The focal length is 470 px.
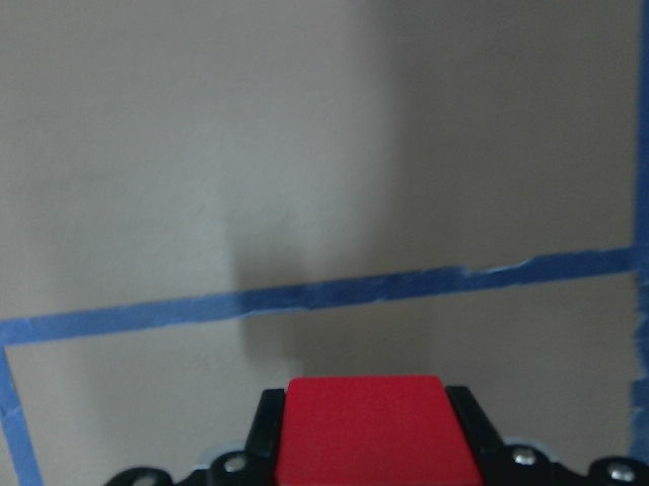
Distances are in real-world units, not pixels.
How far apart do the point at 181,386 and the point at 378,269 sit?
0.314 feet

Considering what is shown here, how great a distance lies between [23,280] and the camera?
187 millimetres

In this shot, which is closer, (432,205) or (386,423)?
(386,423)

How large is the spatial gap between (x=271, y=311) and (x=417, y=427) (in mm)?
85

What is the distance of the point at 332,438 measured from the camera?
0.384 ft

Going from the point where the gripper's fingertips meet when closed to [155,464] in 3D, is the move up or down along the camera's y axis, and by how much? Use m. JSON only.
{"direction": "down", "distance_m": 0.038}

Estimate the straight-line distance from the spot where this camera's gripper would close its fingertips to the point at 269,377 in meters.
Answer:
0.050

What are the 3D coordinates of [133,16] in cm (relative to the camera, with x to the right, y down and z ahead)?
(-6.9, -8.2, 16.7)

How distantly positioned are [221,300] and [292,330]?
0.031 meters

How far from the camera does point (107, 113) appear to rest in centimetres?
17.5

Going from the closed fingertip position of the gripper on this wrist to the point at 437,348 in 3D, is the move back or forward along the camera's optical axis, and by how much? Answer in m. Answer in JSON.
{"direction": "forward", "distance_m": 0.032}

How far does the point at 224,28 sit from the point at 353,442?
0.143m

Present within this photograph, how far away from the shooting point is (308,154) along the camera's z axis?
178mm

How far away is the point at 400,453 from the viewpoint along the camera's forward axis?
0.369 feet

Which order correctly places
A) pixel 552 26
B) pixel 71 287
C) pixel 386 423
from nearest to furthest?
pixel 386 423
pixel 552 26
pixel 71 287

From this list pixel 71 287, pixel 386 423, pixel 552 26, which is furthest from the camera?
pixel 71 287

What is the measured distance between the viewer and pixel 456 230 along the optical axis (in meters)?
0.183

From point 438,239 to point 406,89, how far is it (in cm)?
5.8

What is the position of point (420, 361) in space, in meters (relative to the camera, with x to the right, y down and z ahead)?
(0.038, 0.048, 0.193)

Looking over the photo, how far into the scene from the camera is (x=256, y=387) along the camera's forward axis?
0.196m

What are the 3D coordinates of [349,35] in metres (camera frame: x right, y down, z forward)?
(0.008, -0.075, 0.168)

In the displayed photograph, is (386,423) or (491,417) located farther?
(491,417)

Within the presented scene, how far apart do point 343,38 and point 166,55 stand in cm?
6.4

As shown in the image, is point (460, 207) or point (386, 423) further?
point (460, 207)

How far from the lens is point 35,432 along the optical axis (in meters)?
0.200

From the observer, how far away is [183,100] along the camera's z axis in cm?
17.4

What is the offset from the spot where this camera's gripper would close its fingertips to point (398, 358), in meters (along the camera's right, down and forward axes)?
(0.017, -0.011, 0.033)
